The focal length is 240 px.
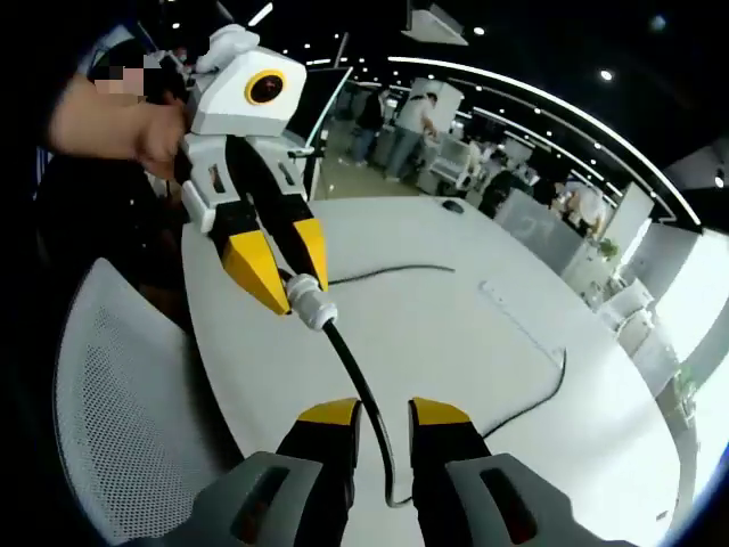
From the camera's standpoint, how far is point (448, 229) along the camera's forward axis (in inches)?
30.20

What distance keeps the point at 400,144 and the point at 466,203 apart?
2.612 meters

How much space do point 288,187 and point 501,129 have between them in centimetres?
391.6

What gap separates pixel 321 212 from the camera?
0.593 m

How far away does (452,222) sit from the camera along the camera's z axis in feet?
2.727

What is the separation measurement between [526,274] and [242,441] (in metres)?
0.896

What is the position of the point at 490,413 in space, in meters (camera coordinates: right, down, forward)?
(0.179, 0.203, 0.308)

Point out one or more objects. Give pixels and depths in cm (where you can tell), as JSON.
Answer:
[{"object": "gland", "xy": [310, 300], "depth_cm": 12.2}, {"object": "cable", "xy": [346, 356]}]

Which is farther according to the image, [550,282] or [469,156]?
[469,156]

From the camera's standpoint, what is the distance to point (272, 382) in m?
0.258

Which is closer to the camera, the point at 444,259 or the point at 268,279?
the point at 268,279

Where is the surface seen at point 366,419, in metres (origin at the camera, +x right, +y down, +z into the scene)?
(-0.012, 0.166, 0.260)

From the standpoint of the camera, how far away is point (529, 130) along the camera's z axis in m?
3.839

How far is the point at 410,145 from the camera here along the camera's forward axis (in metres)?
3.128

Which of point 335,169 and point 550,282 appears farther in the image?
point 335,169

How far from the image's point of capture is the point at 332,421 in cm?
8.0

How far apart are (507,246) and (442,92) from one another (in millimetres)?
5040

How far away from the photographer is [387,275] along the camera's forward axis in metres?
0.483
